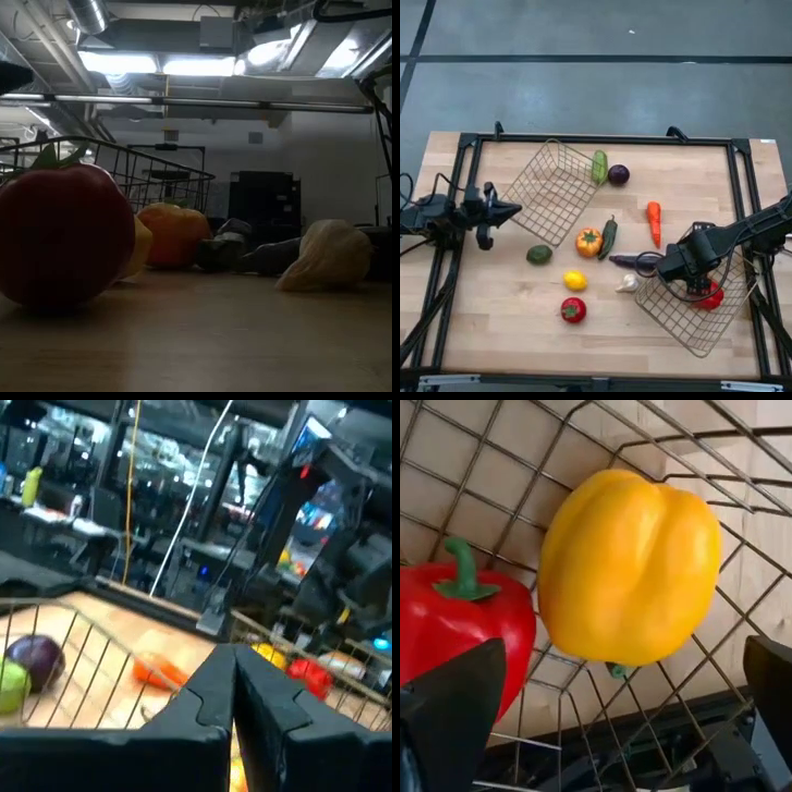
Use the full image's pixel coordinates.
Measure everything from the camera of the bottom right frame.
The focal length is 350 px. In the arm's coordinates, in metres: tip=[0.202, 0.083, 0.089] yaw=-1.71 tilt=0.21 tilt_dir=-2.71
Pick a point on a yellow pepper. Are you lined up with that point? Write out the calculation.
Yellow pepper: pixel (629, 567)
Where the gripper would land: (607, 604)
Gap right in the picture: about 0.008 m
Gap up in the picture: about 0.013 m
Picture right, in the arm's axes = (cos(yaw), sin(yaw)) = (cos(-1.71), sin(-1.71)) = (-0.139, -0.990)
Picture up, in the arm's axes = (-sin(yaw), cos(yaw)) = (0.990, -0.139)
Move = gap right * picture right + gap up * picture up = 0.008 * (-0.139, -0.990) + 0.013 * (0.990, -0.139) = (0.012, -0.010) m
Target = tip + move = (0.202, 0.083) + (0.012, -0.010) = (0.214, 0.073) m
Distance to move = sqrt(0.012^2 + (-0.010)^2) = 0.016 m
Lined up (within 0.02 m)? 0.016 < 0.02, so yes
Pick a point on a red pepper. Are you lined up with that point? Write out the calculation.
Red pepper: pixel (442, 631)
Where the gripper would land: (607, 604)
Gap right in the picture: about -0.062 m
Gap up in the picture: about -0.005 m
Picture right, in the arm's axes = (cos(yaw), sin(yaw)) = (cos(-1.71), sin(-1.71)) = (-0.139, -0.990)
Picture up, in the arm's axes = (-sin(yaw), cos(yaw)) = (0.990, -0.139)
Move = gap right * picture right + gap up * picture up = -0.062 * (-0.139, -0.990) + (-0.005) * (0.990, -0.139) = (0.004, 0.062) m
Target = tip + move = (0.202, 0.083) + (0.004, 0.062) = (0.206, 0.145) m
Distance to move = sqrt(0.004^2 + 0.062^2) = 0.062 m
Lined up (within 0.02 m)? 0.062 >= 0.02, so no
